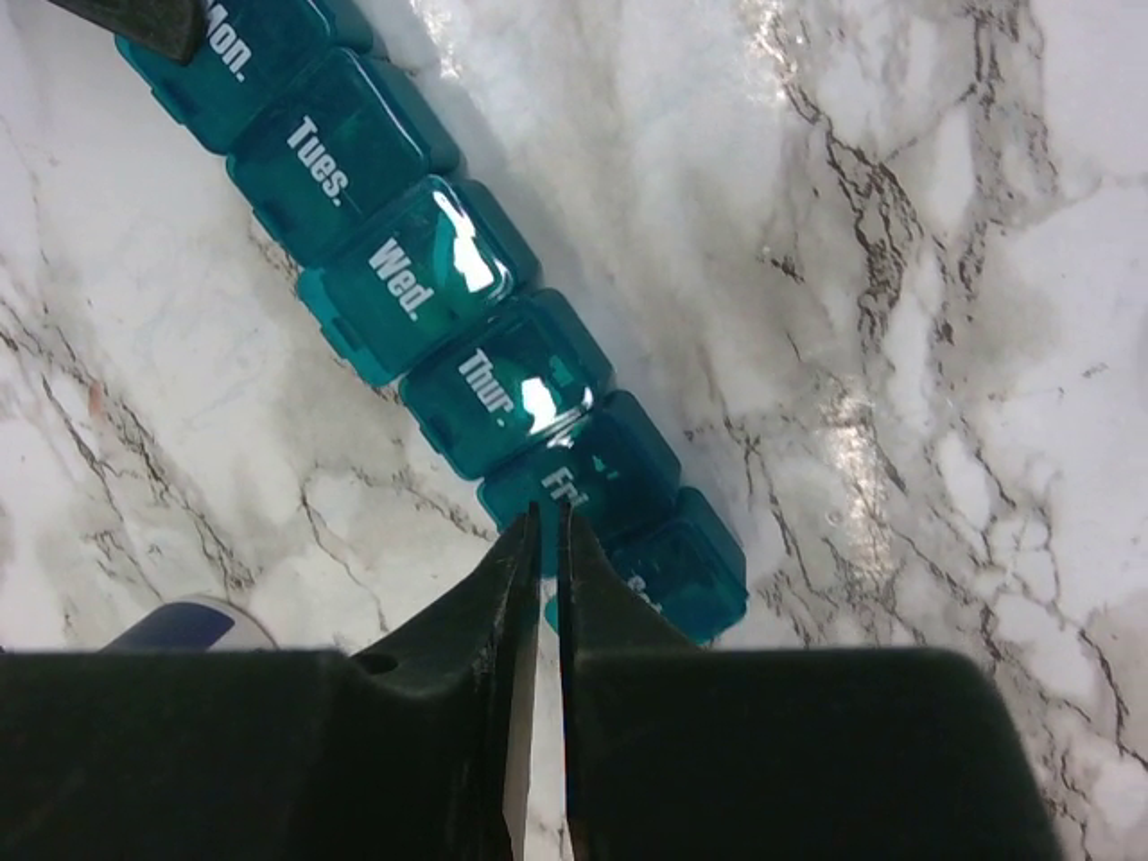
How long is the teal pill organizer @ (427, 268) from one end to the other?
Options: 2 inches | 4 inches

2 inches

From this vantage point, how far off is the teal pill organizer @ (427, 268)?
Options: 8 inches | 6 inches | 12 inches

6 inches

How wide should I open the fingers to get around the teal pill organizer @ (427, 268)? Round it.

1 inch

